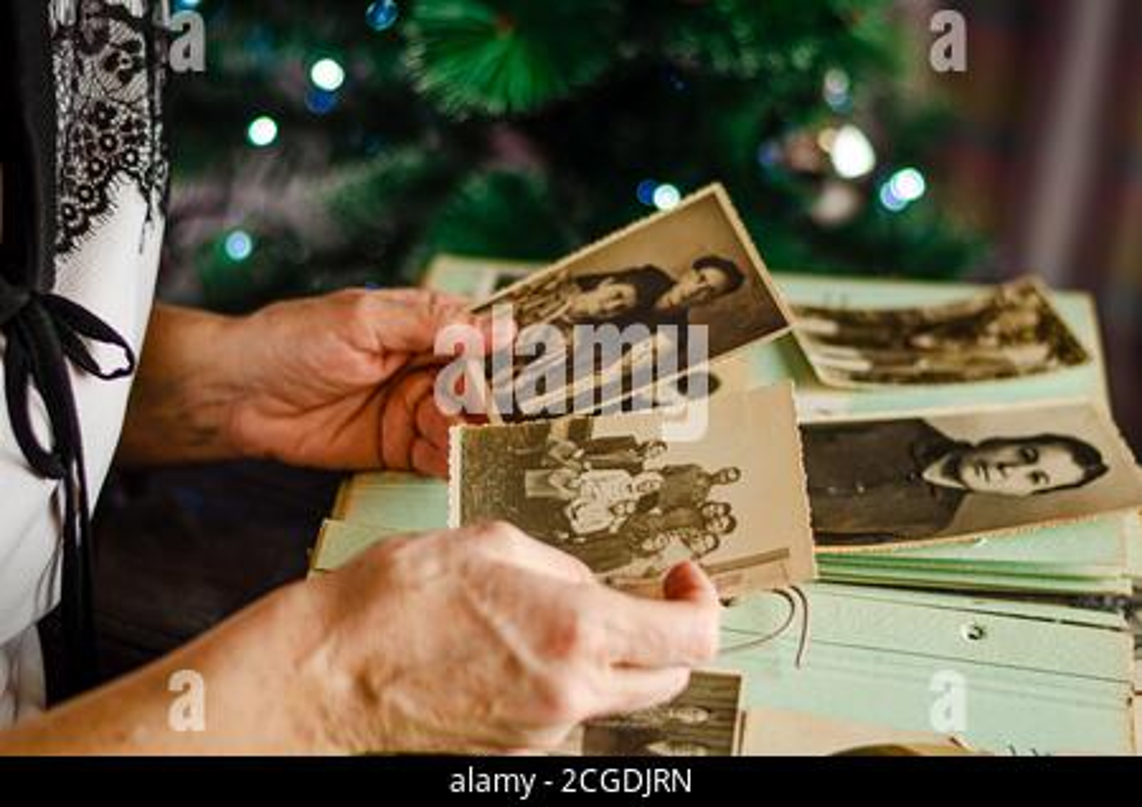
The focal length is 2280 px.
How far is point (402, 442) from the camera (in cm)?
81.9
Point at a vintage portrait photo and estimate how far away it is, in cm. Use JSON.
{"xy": [650, 491], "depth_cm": 74.8}
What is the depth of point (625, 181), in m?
1.098
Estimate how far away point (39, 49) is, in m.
0.737
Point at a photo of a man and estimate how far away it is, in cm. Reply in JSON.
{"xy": [633, 310], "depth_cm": 83.2}
